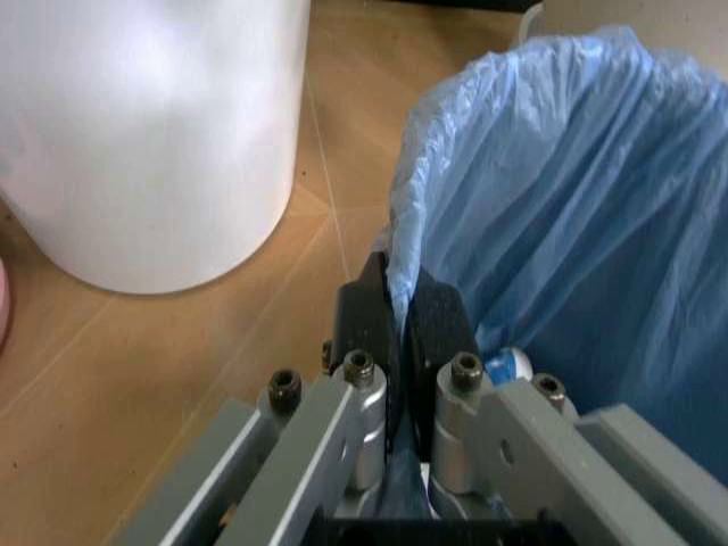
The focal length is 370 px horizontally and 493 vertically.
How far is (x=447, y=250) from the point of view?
0.650 feet

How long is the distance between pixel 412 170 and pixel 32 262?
0.49 meters

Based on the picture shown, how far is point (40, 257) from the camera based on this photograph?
419 millimetres

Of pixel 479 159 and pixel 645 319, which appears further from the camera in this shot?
pixel 645 319

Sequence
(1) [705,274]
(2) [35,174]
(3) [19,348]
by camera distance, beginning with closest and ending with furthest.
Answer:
(1) [705,274] < (2) [35,174] < (3) [19,348]

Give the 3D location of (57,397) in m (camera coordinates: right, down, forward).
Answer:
(-0.309, 0.094, 0.367)

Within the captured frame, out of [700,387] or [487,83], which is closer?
[487,83]

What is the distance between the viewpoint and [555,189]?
19.0cm

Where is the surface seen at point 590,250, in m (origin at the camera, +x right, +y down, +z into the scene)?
(0.135, -0.010, 0.214)

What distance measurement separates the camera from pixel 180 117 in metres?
0.29

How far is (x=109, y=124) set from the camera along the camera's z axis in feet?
0.91

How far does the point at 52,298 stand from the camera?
40.4cm

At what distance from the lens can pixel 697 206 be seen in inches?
7.05

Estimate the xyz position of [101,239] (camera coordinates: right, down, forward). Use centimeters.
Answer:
(-25.5, -2.6, 35.6)

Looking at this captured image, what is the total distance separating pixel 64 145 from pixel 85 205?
0.05m

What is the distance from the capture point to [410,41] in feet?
2.55

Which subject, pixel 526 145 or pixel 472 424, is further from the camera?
pixel 526 145

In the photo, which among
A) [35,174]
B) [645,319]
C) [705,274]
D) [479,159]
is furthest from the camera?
[35,174]

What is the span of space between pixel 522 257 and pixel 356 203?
1.193ft

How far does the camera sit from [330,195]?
55.6 cm

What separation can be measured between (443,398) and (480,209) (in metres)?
0.12

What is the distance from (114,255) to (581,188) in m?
0.41

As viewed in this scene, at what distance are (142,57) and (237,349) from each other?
252 millimetres
